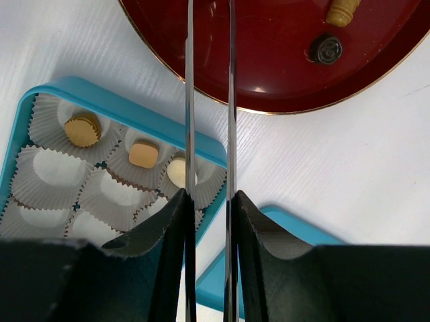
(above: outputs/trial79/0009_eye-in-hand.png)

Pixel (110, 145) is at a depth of 24 centimeters.
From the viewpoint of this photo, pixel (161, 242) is 7 centimeters away.
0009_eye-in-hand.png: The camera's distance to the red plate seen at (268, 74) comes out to 25 centimeters.
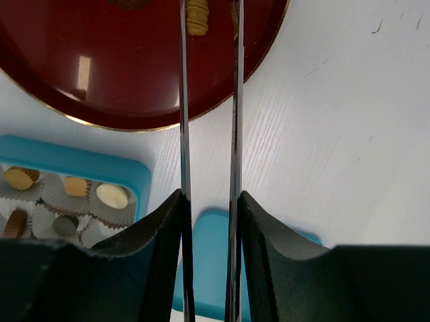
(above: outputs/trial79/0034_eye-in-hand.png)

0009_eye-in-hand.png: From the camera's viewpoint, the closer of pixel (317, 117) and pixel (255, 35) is pixel (255, 35).
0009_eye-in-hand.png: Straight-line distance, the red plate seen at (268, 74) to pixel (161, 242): 22 centimeters.
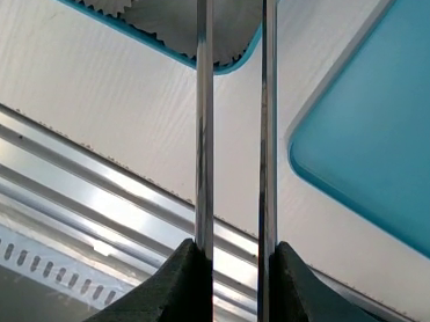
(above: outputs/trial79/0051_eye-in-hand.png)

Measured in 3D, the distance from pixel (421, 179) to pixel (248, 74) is 14 centimeters.
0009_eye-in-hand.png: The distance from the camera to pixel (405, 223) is 37 centimeters.
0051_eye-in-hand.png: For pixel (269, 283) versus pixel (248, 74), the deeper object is pixel (248, 74).
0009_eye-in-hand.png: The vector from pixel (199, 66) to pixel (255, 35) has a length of 6 centimeters.
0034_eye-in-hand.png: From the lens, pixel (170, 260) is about 9 centimeters away.
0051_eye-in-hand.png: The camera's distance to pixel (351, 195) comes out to 32 centimeters.
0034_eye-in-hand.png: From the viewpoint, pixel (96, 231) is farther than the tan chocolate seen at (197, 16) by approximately 9 centimeters.
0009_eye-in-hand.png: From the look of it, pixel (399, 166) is 32 centimeters from the camera.
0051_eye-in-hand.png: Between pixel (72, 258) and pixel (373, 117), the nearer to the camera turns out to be pixel (373, 117).
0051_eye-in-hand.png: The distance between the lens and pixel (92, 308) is 38 centimeters.
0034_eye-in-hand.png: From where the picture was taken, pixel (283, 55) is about 27 centimeters away.
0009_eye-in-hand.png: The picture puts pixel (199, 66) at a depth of 24 centimeters.
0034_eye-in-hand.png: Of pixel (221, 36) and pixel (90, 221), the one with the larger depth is pixel (90, 221).
